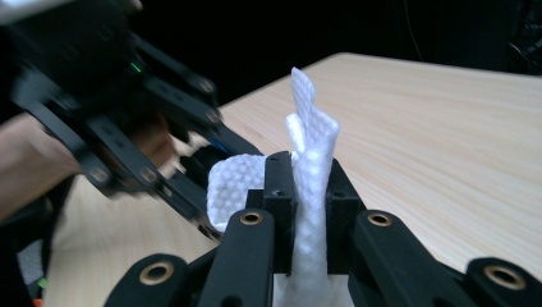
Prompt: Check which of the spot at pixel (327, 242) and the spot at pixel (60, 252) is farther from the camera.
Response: The spot at pixel (60, 252).

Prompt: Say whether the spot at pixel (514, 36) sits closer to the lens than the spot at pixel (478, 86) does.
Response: No.

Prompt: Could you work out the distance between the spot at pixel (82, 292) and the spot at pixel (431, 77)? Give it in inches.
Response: 20.4 in.

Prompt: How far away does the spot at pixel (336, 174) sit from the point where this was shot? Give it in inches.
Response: 3.6 in.

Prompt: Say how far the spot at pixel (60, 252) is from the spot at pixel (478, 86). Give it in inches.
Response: 21.9 in.

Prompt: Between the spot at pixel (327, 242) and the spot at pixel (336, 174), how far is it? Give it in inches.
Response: 0.9 in.

